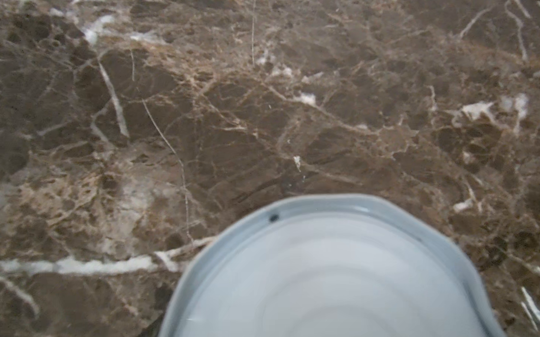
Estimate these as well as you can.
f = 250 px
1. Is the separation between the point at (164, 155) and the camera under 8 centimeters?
no
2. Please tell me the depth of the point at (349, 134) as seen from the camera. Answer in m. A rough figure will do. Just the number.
0.13
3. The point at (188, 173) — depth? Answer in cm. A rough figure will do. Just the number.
12
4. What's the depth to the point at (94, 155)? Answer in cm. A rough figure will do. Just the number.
13
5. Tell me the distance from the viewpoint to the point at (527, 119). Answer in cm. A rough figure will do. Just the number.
13
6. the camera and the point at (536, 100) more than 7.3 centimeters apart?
yes
